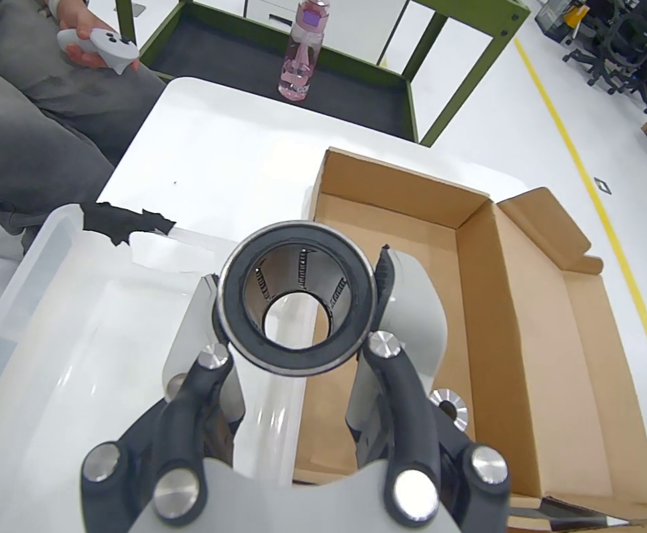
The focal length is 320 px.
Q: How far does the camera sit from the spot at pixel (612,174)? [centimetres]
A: about 218.6 cm
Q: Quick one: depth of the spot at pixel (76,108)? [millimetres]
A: about 497 mm
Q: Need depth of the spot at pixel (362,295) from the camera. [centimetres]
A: about 10.7 cm
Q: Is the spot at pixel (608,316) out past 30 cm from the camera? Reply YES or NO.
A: YES
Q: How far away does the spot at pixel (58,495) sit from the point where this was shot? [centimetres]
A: about 21.1 cm
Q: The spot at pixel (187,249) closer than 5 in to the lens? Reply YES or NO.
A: NO
